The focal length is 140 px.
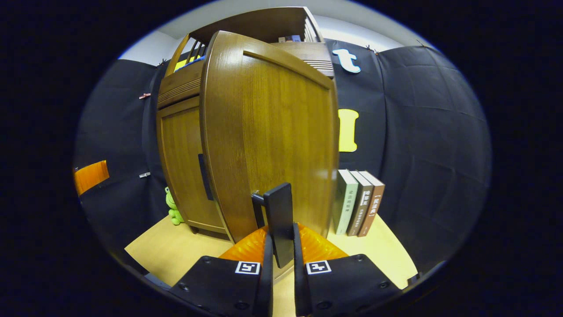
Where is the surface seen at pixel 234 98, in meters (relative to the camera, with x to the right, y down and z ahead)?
(-0.042, -0.064, 0.109)

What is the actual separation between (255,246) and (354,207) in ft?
1.559

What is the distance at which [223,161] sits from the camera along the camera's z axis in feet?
0.368

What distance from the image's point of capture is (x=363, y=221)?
0.430 metres

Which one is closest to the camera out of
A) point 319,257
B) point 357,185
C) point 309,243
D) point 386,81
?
point 319,257

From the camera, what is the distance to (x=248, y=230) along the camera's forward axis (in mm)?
131

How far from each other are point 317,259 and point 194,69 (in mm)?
529

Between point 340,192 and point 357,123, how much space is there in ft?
1.993

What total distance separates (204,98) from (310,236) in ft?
0.508

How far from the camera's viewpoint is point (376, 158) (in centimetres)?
89.7

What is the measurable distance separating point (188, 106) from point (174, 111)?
0.063 meters

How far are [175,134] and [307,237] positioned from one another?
444mm

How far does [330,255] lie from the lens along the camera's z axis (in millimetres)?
71

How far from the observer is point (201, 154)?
307mm

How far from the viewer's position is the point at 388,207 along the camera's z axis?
0.826m

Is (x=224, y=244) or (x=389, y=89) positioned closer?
(x=224, y=244)

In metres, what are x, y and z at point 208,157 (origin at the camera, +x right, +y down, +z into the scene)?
(-0.059, -0.004, 0.101)

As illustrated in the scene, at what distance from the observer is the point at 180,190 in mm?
394

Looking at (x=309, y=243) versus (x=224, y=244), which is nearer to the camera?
(x=309, y=243)

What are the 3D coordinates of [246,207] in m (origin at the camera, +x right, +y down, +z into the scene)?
(-0.036, 0.051, 0.131)

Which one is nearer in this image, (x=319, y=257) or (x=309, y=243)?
(x=319, y=257)

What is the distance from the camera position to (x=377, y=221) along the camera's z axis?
1.703 ft

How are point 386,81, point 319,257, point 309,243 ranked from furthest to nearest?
point 386,81
point 309,243
point 319,257
